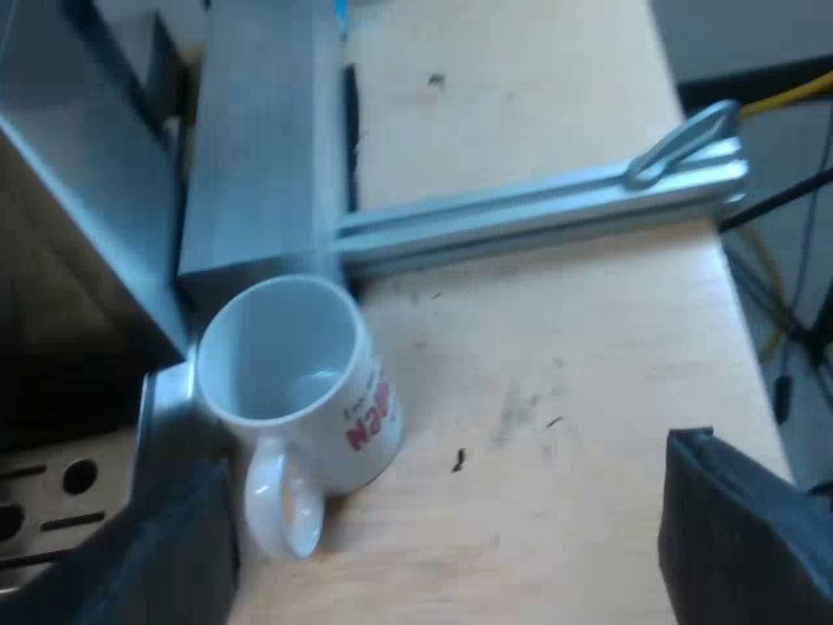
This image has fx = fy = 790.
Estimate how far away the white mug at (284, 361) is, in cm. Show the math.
Real span ≈ 11.6 cm
Edges: (256, 285), (334, 494)
Span in the image = √((334 - 256)² + (494 - 285)²) = 223 px
Distance from the camera = focal length · real span / span in the image = 790 · 11.6 / 223 = 41.1 cm
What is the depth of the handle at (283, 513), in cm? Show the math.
Real span ≈ 5.2 cm
Edges: (281, 554), (287, 444)
Span in the image = √((287 - 281)² + (554 - 444)²) = 110 px
Distance from the camera = focal length · real span / span in the image = 790 · 5.2 / 110 = 37.3 cm
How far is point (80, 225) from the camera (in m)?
0.337
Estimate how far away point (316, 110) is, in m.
0.487
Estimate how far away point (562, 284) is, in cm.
47.6
